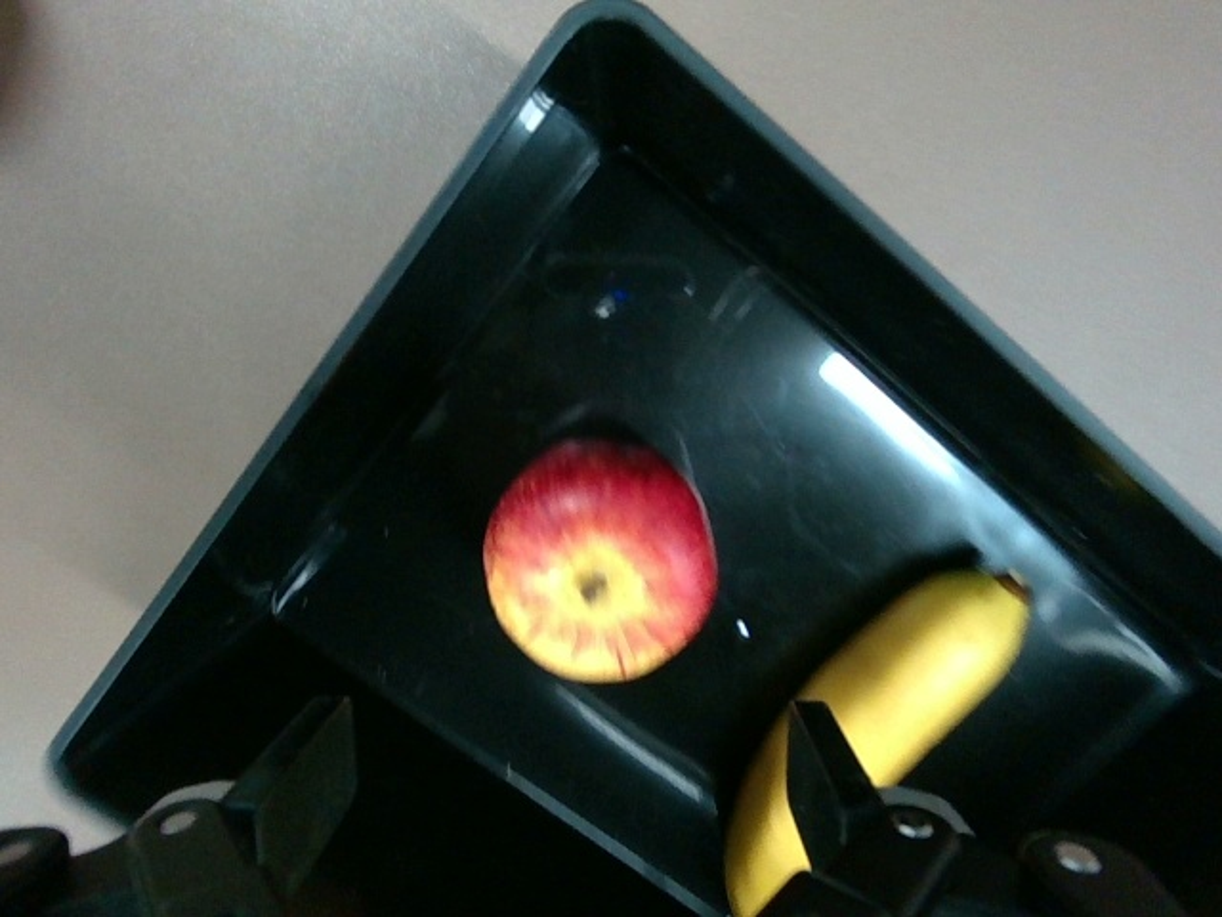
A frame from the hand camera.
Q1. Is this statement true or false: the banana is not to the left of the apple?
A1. true

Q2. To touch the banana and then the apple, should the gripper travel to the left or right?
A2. left

